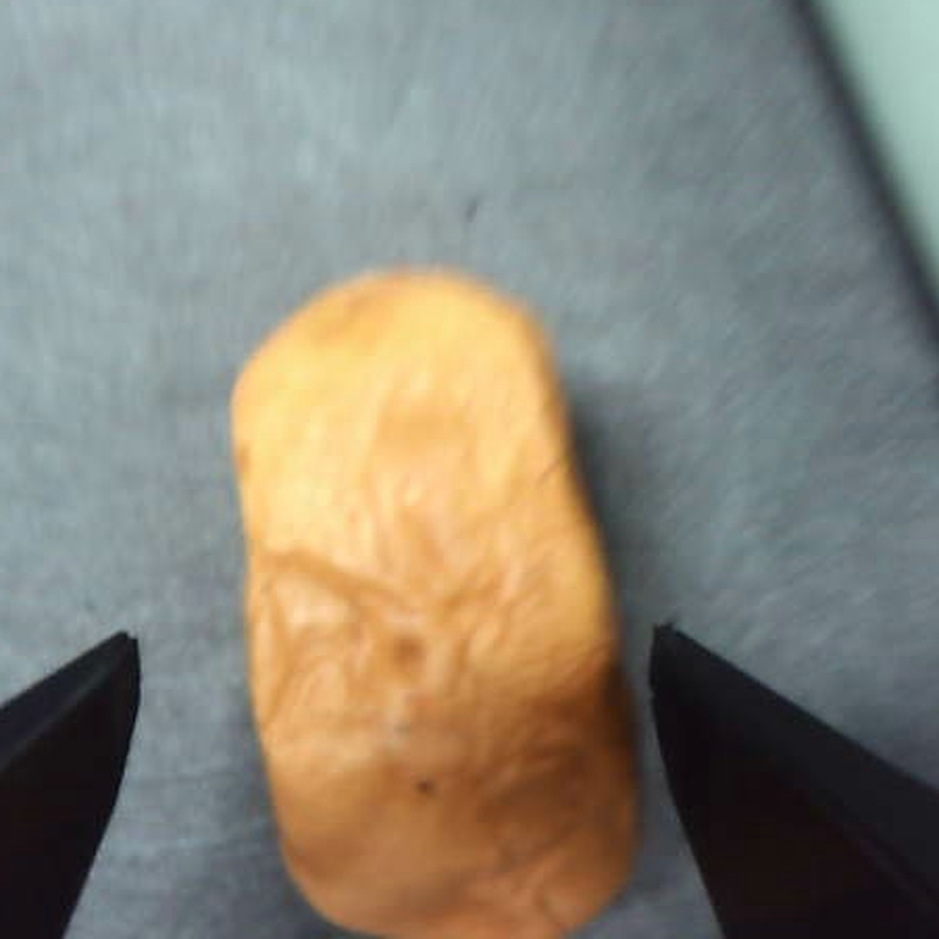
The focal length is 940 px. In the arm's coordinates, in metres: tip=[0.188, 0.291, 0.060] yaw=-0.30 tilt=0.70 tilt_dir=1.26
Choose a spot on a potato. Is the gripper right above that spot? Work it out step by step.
Potato: at (440, 690)
Where the gripper would land: (401, 661)
Offset right in the image: about 0.005 m
Offset up in the image: about -0.005 m
Image right, in the arm's axes = (cos(yaw), sin(yaw)) = (cos(-0.30), sin(-0.30)) = (0.955, -0.296)
Image up, in the arm's axes = (-sin(yaw), cos(yaw)) = (0.296, 0.955)
Move = offset right * image right + offset up * image up = 0.005 * (0.955, -0.296) + (-0.005) * (0.296, 0.955) = (0.003, -0.006) m
Target = tip + move = (0.188, 0.291) + (0.003, -0.006) = (0.191, 0.285) m
Distance to move = sqrt(0.003^2 + (-0.006)^2) = 0.007 m
Lined up (within 0.02 m)? 0.007 < 0.02, so yes
